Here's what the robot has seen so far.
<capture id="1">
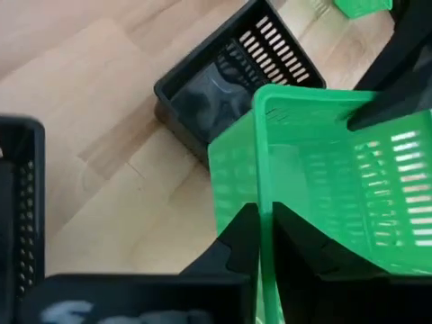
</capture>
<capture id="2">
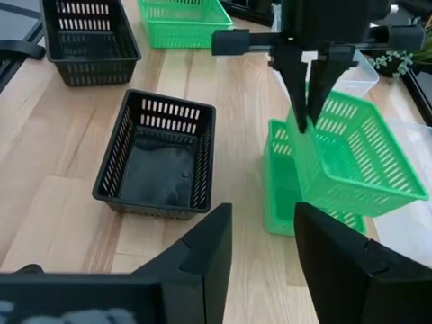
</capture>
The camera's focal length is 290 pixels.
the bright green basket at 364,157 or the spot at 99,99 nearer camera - The bright green basket at 364,157.
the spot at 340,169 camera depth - 13.6 inches.
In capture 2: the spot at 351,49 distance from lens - 9.5 inches.
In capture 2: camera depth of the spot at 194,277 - 2.1 inches.
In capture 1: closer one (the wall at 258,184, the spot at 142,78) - The wall at 258,184.
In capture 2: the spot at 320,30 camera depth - 8.3 inches.
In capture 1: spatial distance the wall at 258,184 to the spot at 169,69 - 7.6 inches.
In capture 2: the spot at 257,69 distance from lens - 21.1 inches.
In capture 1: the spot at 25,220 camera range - 6.4 inches.
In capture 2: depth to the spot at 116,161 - 12.7 inches.
